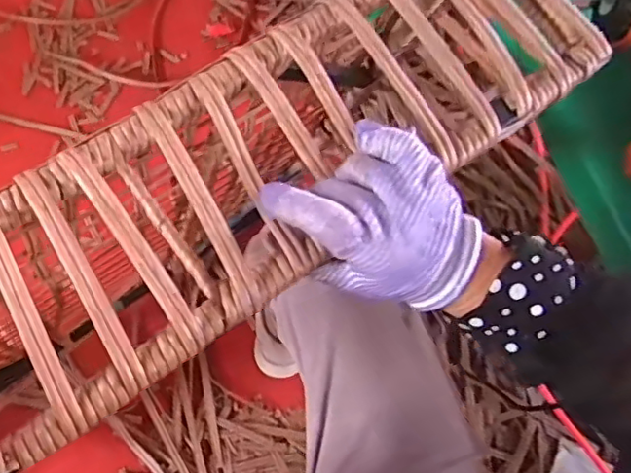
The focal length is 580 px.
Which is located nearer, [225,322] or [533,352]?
[225,322]

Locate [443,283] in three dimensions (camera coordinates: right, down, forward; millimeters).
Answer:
(70, 28, 356)

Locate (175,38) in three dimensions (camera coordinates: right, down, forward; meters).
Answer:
(-0.288, -0.402, 1.158)

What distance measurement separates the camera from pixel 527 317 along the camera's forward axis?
1.167 ft

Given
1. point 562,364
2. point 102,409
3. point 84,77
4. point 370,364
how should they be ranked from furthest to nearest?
1. point 84,77
2. point 370,364
3. point 562,364
4. point 102,409

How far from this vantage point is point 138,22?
115.0 centimetres

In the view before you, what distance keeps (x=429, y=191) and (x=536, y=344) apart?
0.106 meters

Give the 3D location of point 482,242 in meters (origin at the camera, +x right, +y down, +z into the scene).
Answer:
(0.093, 0.004, 0.367)

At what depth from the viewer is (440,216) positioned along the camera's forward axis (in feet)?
1.132

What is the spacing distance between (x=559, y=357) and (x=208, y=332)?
0.634 feet

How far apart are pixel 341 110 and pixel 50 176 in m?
0.176

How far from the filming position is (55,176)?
11.87 inches

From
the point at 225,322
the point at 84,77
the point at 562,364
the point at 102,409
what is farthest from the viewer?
the point at 84,77

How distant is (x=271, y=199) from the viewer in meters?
0.325

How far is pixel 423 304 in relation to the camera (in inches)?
14.63

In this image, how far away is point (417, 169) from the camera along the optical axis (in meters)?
0.336

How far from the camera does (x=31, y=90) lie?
1044 mm

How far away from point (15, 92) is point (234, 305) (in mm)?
950

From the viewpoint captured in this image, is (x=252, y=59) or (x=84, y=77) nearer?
(x=252, y=59)

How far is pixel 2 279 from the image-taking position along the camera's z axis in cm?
27.2

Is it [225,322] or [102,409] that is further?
[225,322]

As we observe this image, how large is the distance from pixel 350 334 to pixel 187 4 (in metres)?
0.923

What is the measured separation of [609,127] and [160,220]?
16.40 inches
